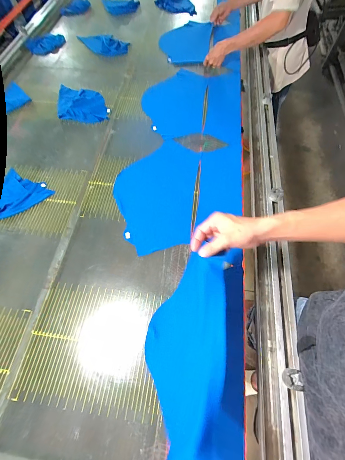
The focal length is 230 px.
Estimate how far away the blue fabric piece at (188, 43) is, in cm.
137.7
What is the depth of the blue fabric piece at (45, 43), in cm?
132.0
